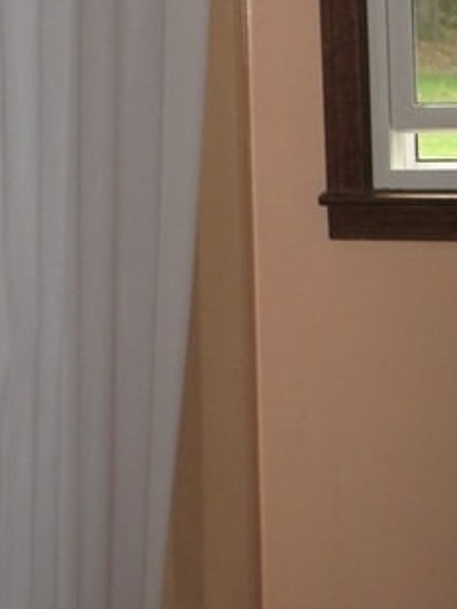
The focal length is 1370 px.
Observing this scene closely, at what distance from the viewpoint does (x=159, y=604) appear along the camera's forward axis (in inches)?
81.1

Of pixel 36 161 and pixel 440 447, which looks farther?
pixel 440 447

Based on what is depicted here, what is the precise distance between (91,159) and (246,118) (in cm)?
63

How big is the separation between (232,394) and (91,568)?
57 cm

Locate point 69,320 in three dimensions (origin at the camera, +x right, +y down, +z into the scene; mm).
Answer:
(-186, 18, 1606)

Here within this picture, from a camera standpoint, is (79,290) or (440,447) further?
(440,447)

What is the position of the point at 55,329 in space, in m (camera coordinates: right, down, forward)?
(-0.20, 0.03, 1.56)

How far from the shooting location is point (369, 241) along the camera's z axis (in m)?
2.25

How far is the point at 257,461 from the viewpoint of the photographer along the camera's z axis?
237 cm

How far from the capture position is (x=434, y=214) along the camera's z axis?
7.22ft

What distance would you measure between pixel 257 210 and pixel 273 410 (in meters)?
0.34

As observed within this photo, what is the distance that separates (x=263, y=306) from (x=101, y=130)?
28.0 inches

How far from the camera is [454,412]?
229 cm

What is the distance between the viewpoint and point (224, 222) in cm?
223

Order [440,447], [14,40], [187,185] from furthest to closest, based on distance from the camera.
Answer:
1. [440,447]
2. [187,185]
3. [14,40]

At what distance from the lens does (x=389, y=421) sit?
2312 mm

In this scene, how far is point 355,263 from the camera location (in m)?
2.27

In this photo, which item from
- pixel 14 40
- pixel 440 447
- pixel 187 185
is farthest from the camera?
pixel 440 447

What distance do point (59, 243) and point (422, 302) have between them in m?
0.87

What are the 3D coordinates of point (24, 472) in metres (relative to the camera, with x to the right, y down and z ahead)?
(-0.23, 0.19, 1.53)

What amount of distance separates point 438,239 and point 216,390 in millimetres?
436

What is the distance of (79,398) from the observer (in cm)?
167

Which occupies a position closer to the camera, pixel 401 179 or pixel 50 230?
pixel 50 230
